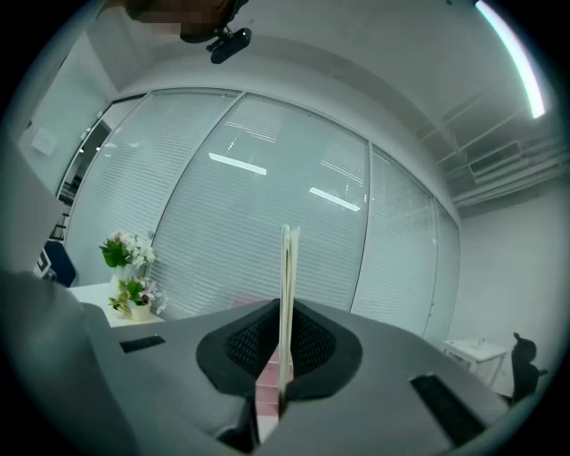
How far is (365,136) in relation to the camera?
1016 mm

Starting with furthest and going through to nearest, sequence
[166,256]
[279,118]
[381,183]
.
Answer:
[381,183] → [279,118] → [166,256]

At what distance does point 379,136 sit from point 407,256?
1238 mm

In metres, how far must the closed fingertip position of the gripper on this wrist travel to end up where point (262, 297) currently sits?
0.55

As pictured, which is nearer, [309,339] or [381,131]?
[309,339]

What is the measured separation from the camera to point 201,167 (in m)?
0.63

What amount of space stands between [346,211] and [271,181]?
0.48m

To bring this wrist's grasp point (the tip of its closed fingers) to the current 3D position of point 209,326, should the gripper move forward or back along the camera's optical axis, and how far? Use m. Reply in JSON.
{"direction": "back", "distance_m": 0.050}

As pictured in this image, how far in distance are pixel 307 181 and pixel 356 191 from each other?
0.36 metres

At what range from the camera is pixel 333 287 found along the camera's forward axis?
0.66 metres

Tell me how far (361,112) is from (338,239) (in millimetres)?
1571

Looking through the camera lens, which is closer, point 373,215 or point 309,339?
point 309,339

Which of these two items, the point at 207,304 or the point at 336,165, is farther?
the point at 336,165

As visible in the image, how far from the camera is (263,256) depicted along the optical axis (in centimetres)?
61.3

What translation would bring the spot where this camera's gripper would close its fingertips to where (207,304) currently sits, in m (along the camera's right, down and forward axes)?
(-0.347, 0.293, 0.404)

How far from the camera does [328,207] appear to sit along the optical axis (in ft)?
2.45

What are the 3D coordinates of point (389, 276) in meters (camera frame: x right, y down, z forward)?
(0.726, 0.340, 0.770)

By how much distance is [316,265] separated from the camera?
2.164 ft

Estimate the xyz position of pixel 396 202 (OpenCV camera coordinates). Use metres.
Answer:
(0.950, -0.215, 0.946)

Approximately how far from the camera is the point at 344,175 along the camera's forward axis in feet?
2.74

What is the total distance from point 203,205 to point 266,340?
674 millimetres

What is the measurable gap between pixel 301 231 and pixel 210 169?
588 millimetres

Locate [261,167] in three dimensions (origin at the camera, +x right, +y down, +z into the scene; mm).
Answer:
(-133, -333, 705)

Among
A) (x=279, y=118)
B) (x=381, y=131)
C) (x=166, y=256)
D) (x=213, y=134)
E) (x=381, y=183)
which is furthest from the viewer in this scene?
(x=381, y=131)

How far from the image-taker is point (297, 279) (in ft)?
2.05

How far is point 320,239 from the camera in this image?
69.5 cm

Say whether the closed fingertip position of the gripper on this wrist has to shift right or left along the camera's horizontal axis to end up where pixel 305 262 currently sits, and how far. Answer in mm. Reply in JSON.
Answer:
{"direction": "right", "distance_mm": 105}
